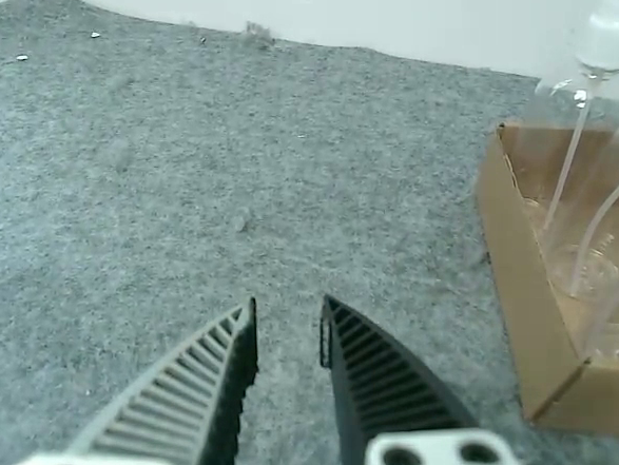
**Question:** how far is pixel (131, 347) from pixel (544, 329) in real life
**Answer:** 213 mm

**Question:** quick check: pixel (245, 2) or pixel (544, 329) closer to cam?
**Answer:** Pixel (544, 329)

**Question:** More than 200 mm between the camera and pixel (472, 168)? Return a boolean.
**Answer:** True

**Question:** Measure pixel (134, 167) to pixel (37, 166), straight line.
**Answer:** 74 mm

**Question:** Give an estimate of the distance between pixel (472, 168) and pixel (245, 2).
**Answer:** 318 mm

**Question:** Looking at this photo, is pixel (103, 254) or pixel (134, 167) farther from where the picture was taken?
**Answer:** Pixel (134, 167)

